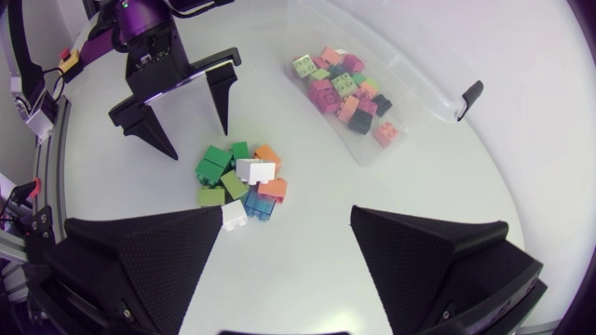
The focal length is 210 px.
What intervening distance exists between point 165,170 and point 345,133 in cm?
26.3

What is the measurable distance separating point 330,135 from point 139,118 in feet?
0.865

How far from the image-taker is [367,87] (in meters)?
0.213

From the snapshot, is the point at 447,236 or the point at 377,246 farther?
the point at 377,246

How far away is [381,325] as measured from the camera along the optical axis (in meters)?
0.195

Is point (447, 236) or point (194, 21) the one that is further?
point (194, 21)

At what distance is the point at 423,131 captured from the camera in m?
0.362

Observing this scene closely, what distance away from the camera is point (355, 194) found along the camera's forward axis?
28.1 centimetres

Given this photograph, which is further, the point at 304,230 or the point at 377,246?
the point at 304,230

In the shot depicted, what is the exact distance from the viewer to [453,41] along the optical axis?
8.37 inches

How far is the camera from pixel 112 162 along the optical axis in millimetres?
247

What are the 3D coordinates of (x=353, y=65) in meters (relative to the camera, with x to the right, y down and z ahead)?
(0.071, -0.102, 0.213)

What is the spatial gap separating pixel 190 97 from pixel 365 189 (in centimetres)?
31.6

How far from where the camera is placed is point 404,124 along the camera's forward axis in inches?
7.54

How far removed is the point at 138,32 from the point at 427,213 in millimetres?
440

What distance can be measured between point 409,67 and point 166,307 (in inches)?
8.36

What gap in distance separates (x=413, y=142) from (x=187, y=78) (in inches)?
14.67

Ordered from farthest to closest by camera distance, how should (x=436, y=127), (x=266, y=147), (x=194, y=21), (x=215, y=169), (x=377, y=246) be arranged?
1. (x=194, y=21)
2. (x=436, y=127)
3. (x=266, y=147)
4. (x=215, y=169)
5. (x=377, y=246)

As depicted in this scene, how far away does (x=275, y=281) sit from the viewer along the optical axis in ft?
0.705

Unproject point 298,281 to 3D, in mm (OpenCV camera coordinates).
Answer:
(10, 146, 218)

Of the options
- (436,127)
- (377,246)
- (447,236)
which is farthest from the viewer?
(436,127)

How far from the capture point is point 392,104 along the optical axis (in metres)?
0.193

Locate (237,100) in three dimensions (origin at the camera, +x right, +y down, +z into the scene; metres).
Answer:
(-0.084, -0.091, 0.330)
